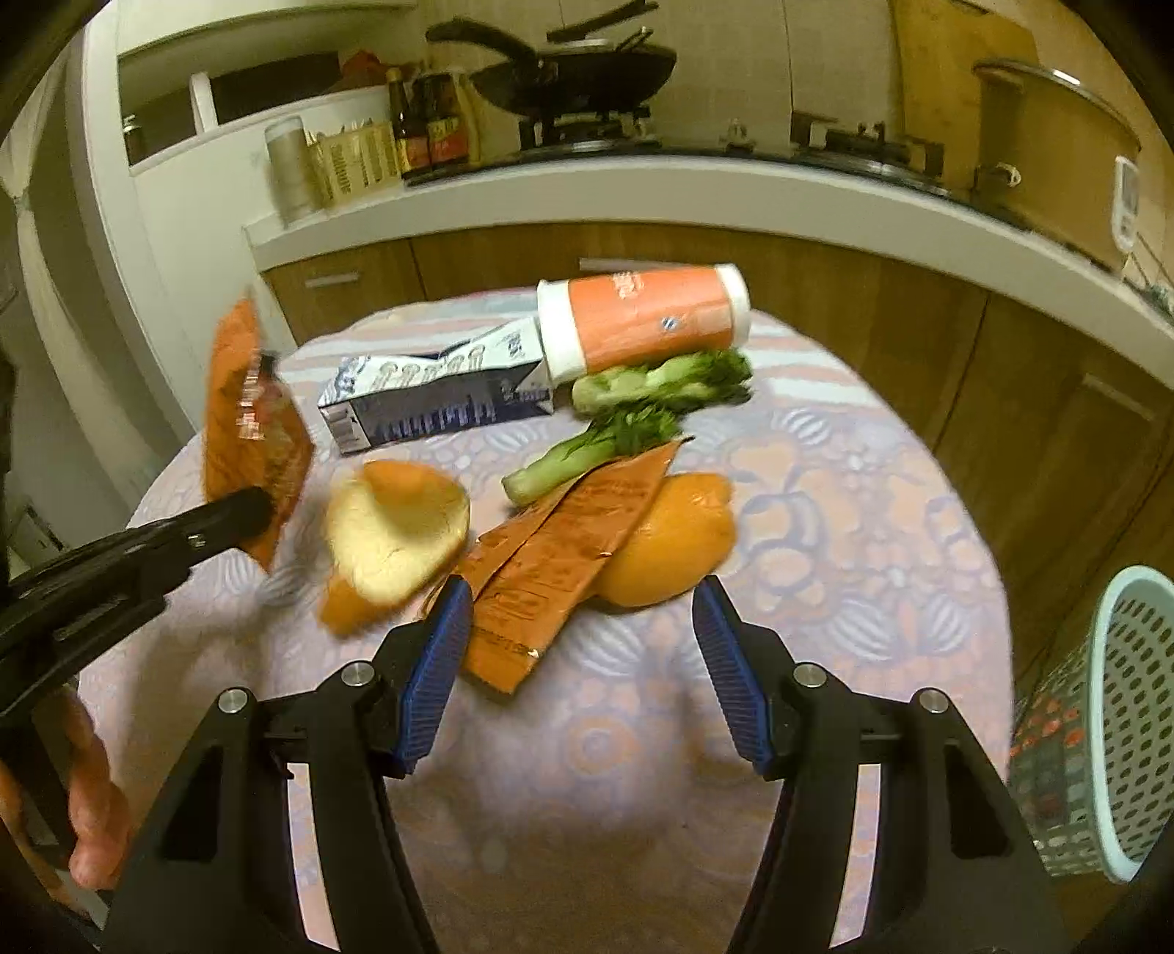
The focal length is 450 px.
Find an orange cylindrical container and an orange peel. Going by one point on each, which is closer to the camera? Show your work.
Orange cylindrical container: at (646, 323), depth ≈ 22.8 cm
Orange peel: at (668, 550), depth ≈ 15.1 cm
Compare the depths: 15.1 < 22.8
Answer: orange peel
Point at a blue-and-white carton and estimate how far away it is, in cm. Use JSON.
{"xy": [433, 403], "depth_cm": 23.3}
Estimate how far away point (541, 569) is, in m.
0.131
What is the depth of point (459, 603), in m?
0.107
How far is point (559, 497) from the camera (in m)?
0.156
